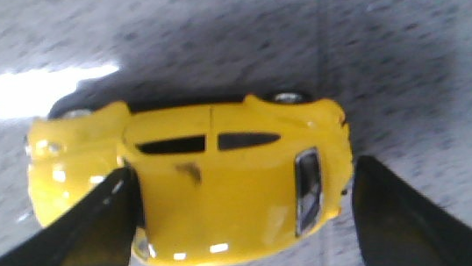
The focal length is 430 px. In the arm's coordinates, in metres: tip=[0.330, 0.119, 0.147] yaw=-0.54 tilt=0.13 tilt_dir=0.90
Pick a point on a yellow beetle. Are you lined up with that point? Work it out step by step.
Yellow beetle: at (244, 178)
Going straight down, the gripper lands at: (251, 195)
Error right in the picture ≈ -0.002 m
Error up in the picture ≈ 0.007 m
Picture right, in the arm's axes = (cos(yaw), sin(yaw)) = (cos(-0.54), sin(-0.54)) = (0.858, -0.514)
Picture up, in the arm's axes = (-sin(yaw), cos(yaw)) = (0.514, 0.858)
Move = error right × picture right + error up × picture up = -0.002 × (0.858, -0.514) + 0.007 × (0.514, 0.858) = (0.002, 0.007) m
New position = tip + move = (0.330, 0.119) + (0.002, 0.007) = (0.332, 0.126) m
Distance to move = √(0.002² + 0.007²) = 0.007 m
Lined up (within 0.02 m)? 0.007 < 0.02, so yes
